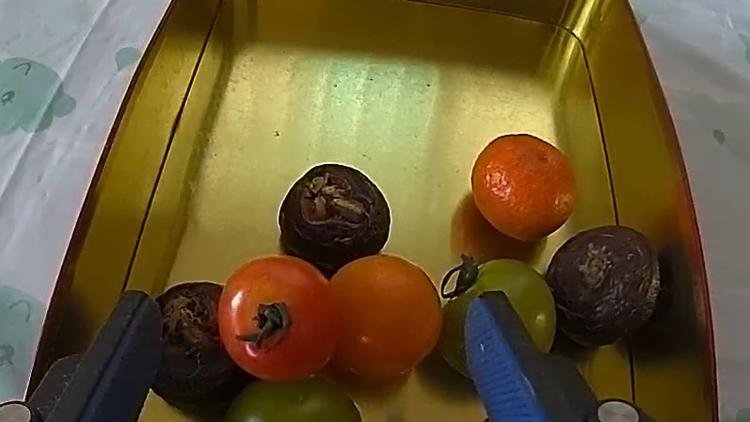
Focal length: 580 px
### After a 180-degree roll of the camera about its lens axis, is the red tomato @ (278,308) pictured to the left or right of the dark brown round fruit @ (601,274)?
right

### To push the dark brown round fruit @ (601,274) off the farther of the photo's left and right edges, which side of it do I poke, left or right?
right

